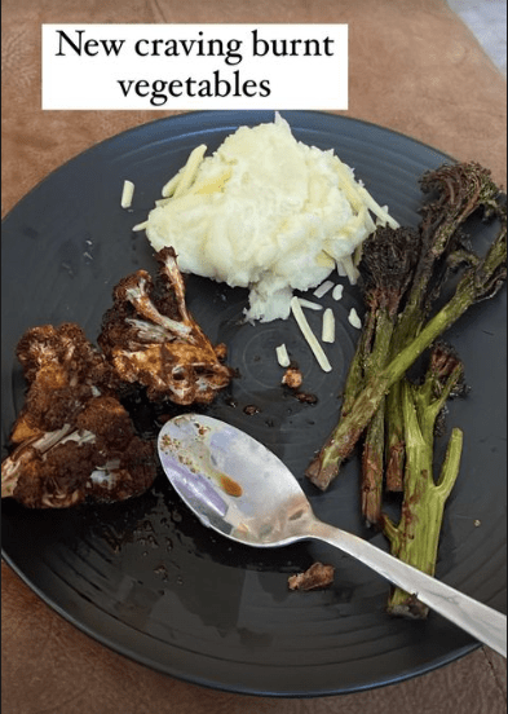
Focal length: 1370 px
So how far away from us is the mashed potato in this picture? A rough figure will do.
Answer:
583 mm.
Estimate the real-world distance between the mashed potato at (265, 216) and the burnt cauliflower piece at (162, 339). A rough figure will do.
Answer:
72 mm.
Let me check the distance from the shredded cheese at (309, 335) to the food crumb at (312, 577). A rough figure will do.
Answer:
112 mm.
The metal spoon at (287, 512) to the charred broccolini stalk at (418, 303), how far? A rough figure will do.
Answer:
111 mm.
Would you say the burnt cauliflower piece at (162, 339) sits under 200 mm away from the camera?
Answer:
No.
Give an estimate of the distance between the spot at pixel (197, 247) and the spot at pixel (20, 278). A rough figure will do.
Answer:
77 mm.
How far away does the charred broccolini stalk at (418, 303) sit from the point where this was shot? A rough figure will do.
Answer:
579 mm.
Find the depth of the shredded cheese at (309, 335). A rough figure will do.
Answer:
582 mm.
